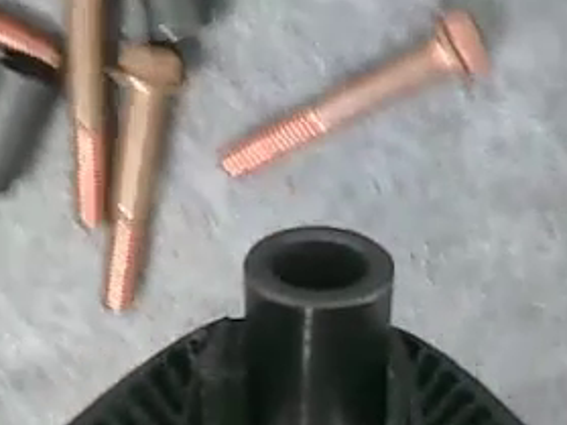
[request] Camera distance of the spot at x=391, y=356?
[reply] ~126 millimeters
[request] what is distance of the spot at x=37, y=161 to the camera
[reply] ~258 millimeters
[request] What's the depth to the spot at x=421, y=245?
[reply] ~250 millimeters
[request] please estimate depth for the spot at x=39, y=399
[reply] ~274 millimeters
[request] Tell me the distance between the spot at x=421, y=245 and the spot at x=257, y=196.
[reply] ~47 millimeters
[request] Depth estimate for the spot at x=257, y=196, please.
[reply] ~252 millimeters
